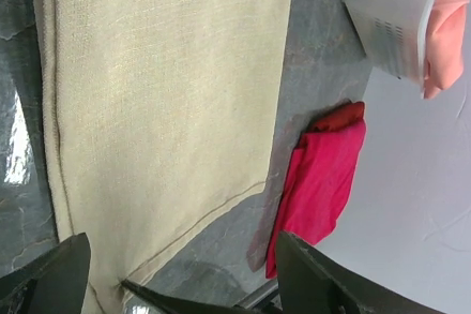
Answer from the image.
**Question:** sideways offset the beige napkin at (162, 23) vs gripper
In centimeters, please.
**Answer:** 1.1 cm to the left

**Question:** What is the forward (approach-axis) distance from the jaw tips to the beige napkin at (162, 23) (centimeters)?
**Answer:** 14.2 cm

